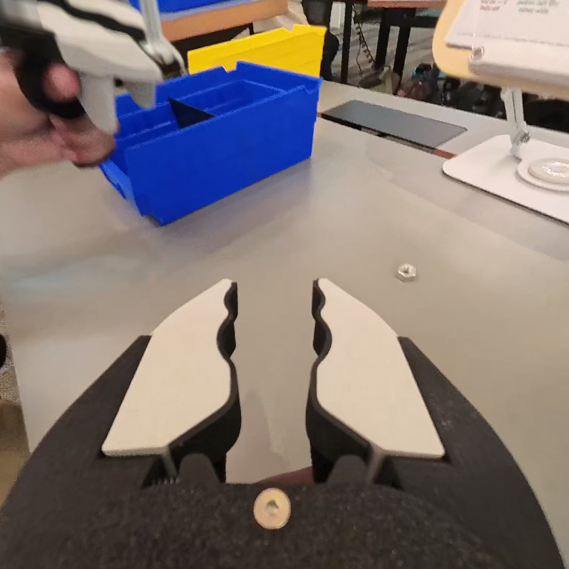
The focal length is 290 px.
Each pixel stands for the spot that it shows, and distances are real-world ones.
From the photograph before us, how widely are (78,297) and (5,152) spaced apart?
140 millimetres

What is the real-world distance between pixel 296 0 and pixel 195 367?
4.899 ft

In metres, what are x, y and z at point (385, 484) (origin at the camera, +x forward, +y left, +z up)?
(0.061, -0.022, -0.043)

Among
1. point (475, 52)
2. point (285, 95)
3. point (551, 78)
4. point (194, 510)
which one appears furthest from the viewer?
point (285, 95)

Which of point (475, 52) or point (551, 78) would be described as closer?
point (551, 78)

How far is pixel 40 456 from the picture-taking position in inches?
2.22

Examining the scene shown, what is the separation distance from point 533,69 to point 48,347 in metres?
0.508

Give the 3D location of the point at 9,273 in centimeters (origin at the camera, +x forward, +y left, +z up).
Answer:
(34.6, 33.1, 1.1)

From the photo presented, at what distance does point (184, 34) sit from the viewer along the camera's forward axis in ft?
2.158

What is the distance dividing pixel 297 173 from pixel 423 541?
0.467 metres

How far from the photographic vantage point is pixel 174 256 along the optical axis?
0.347 meters

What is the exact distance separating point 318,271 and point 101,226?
1.006ft

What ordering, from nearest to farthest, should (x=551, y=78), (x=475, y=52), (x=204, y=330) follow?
(x=204, y=330) → (x=551, y=78) → (x=475, y=52)

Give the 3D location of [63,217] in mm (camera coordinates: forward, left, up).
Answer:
(426, 320, 93)

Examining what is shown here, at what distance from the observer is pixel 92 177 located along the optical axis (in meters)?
0.509

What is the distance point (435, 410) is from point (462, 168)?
0.453 meters

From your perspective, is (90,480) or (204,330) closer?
(90,480)

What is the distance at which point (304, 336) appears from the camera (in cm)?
25.7

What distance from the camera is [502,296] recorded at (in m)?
0.273

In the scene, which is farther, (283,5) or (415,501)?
(283,5)

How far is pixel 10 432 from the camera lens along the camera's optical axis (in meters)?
0.267

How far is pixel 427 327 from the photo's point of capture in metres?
0.255

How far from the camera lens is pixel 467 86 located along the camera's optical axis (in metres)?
2.459
